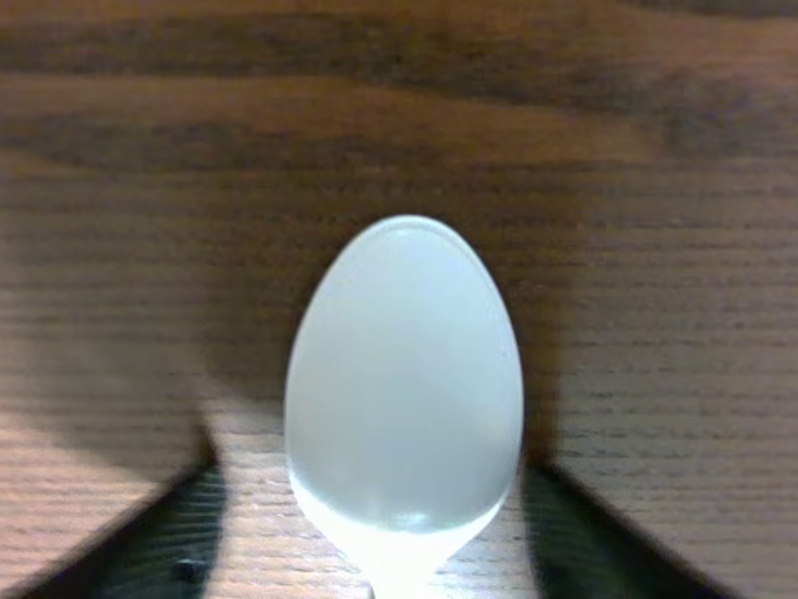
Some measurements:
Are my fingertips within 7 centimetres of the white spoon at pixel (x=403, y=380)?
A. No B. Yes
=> B. Yes
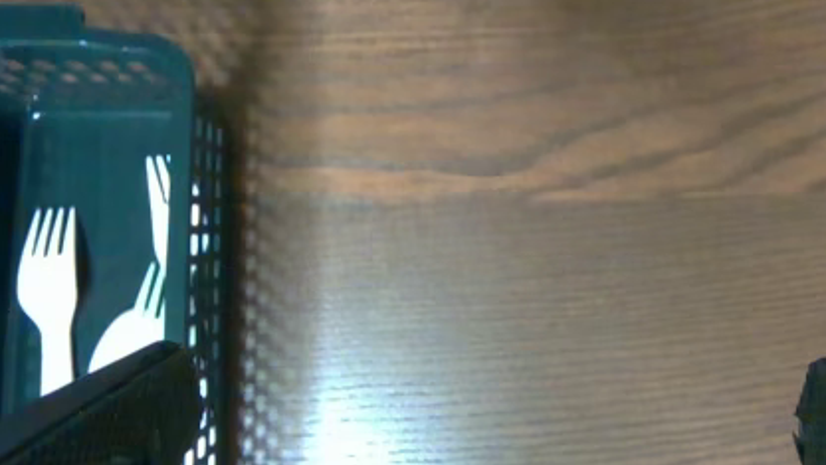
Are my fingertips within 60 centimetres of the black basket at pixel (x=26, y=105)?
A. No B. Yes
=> B. Yes
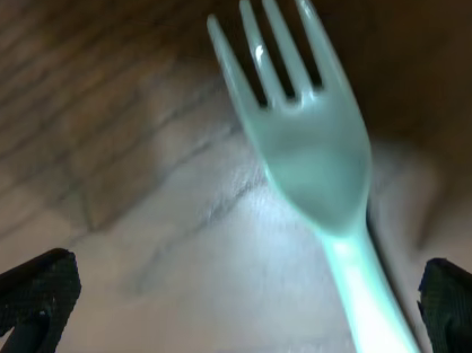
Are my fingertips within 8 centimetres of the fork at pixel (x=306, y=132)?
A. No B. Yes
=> B. Yes
